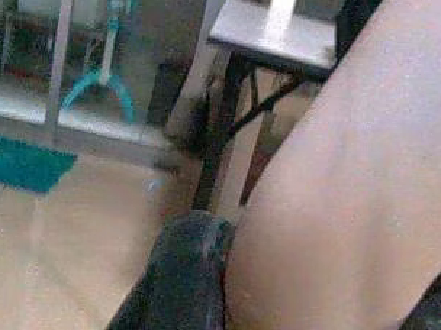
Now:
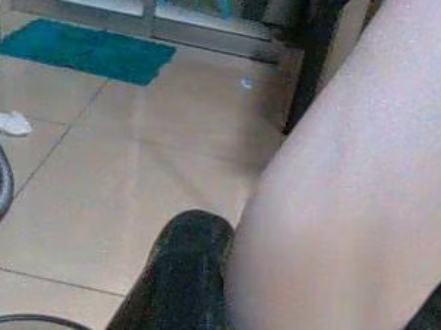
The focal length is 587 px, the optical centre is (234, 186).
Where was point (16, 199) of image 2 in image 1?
out of view
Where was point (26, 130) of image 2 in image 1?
out of view
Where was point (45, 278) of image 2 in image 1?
out of view
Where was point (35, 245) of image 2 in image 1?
out of view
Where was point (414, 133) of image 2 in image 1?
moved
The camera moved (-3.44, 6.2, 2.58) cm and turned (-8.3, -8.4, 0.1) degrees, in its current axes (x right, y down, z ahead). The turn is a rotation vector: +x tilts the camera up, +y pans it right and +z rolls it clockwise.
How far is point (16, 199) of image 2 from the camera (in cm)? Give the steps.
Same point in image 1: out of view, so can't triangulate
Estimated depth ≈ 112.2 cm
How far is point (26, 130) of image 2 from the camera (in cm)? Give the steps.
Same point in image 1: out of view, so can't triangulate
Estimated depth ≈ 129.9 cm
